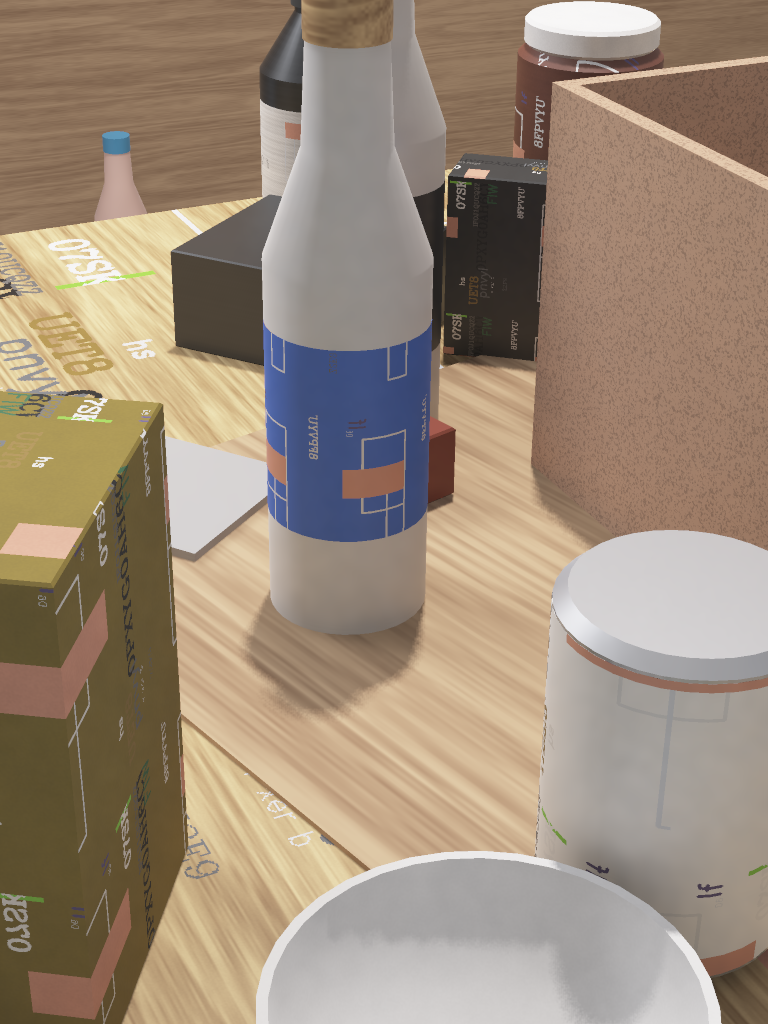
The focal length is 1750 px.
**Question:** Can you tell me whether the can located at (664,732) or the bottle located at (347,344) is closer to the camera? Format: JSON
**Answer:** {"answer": "can"}

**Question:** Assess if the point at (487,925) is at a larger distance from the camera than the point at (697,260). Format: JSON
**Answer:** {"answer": false}

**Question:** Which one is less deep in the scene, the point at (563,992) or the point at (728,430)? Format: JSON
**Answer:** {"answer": "point at (563,992)"}

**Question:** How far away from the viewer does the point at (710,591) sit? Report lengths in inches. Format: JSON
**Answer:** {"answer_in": 19}

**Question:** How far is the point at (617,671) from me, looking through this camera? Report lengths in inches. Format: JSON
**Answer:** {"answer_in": 18}

